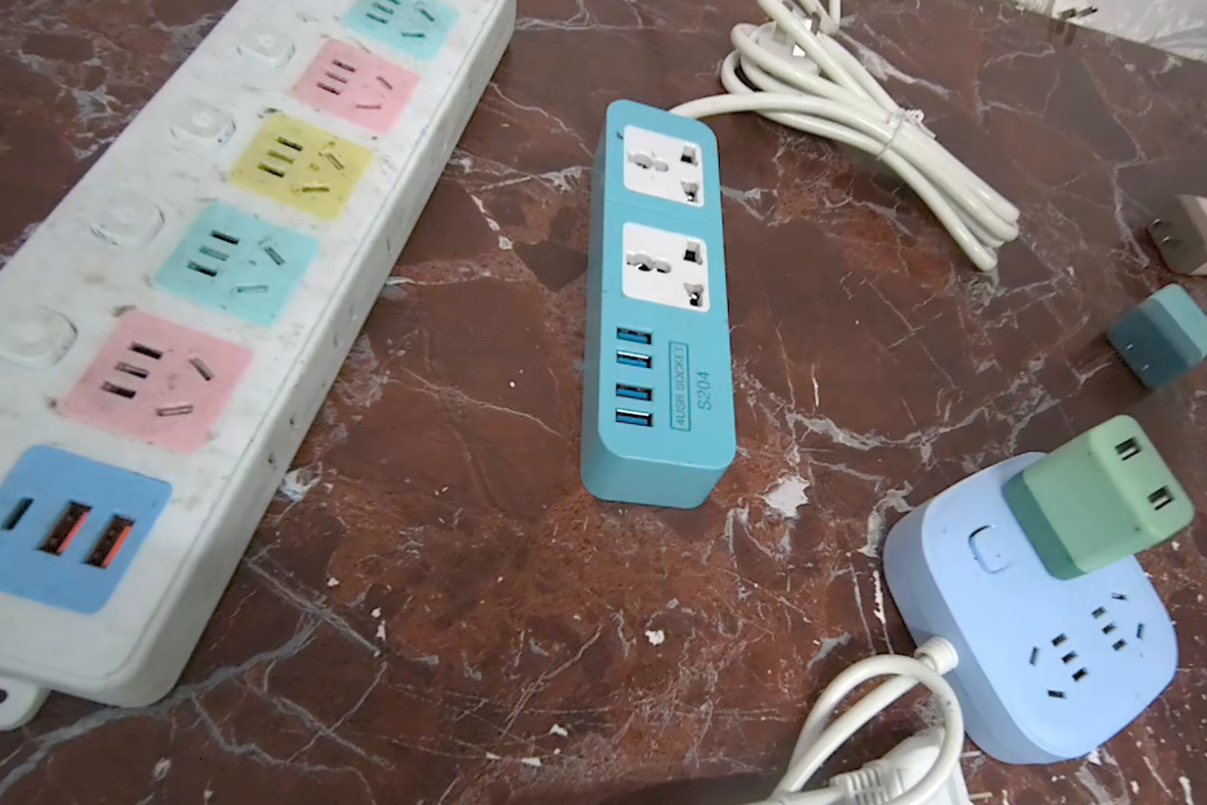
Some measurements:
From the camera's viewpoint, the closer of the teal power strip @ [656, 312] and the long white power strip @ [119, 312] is the long white power strip.
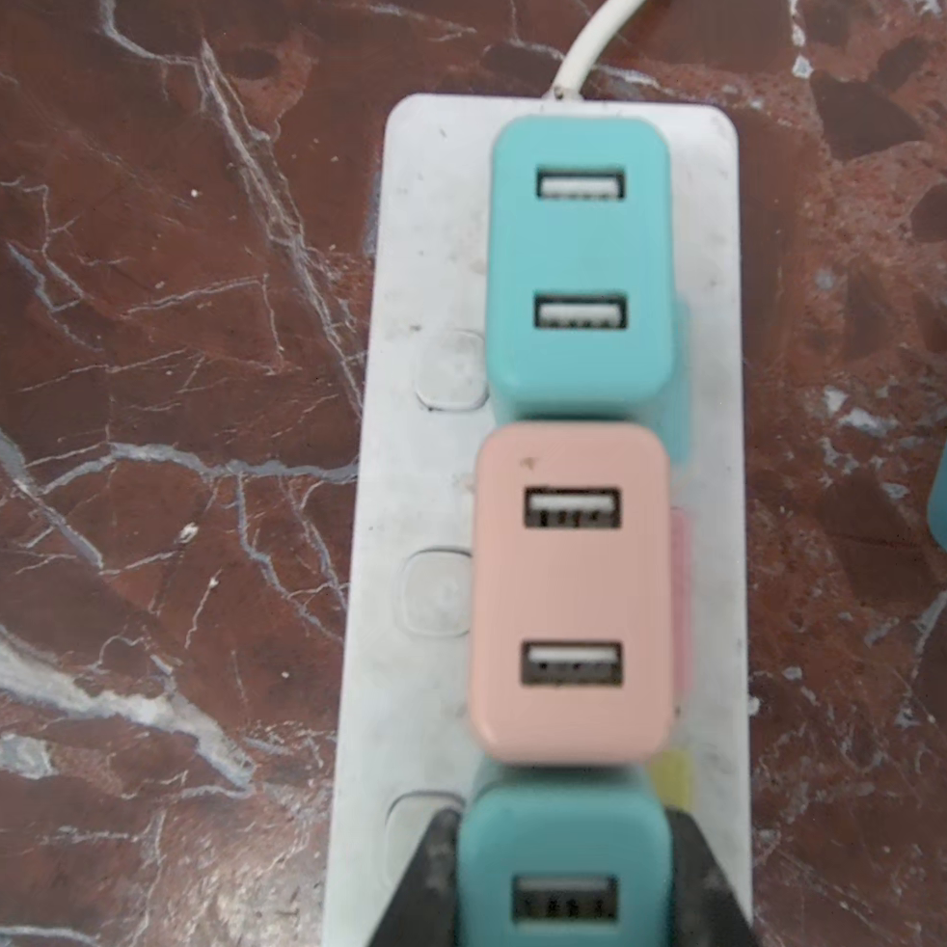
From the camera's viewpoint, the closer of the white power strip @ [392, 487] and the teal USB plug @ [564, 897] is the teal USB plug.
